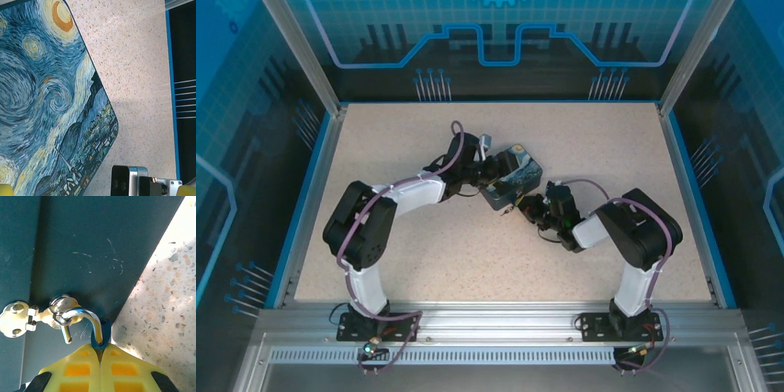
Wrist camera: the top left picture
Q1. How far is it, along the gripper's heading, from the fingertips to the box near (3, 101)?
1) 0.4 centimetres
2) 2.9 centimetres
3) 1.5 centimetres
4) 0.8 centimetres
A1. 2

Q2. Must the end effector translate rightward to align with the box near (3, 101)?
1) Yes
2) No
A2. 2

